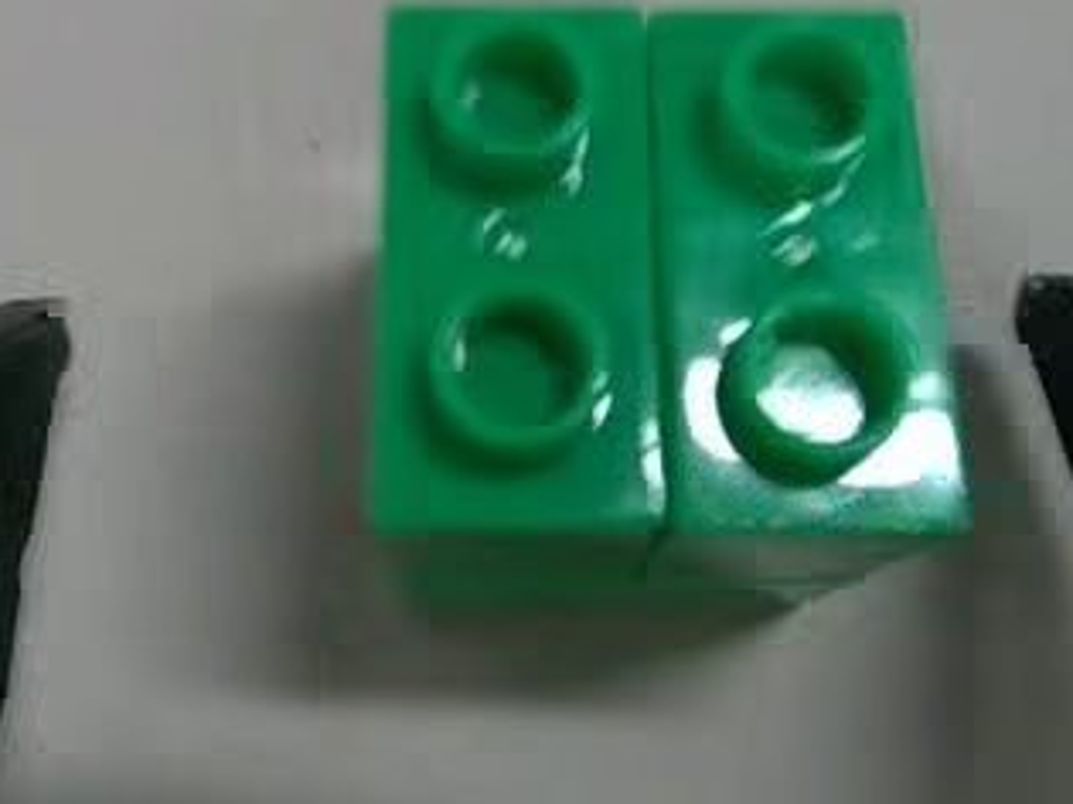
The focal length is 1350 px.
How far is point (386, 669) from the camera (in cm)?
9.5
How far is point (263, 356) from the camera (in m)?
0.10
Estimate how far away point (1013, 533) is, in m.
0.10
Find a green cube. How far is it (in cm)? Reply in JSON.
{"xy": [812, 424], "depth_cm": 7.8}
